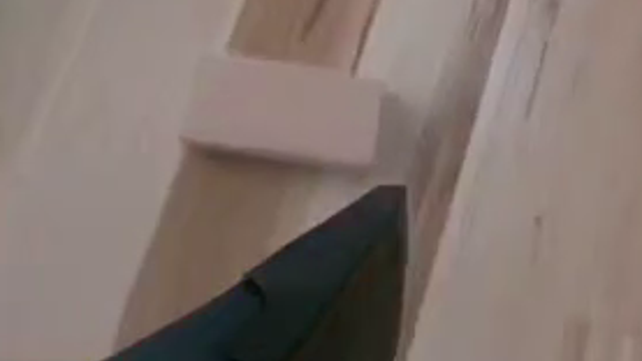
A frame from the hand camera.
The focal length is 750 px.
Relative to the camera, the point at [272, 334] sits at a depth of 7 cm.
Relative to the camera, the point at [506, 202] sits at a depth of 25 cm.
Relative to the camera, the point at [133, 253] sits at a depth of 25 cm.
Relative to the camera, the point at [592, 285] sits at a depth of 25 cm.
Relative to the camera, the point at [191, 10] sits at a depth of 26 cm.
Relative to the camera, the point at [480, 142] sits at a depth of 25 cm.
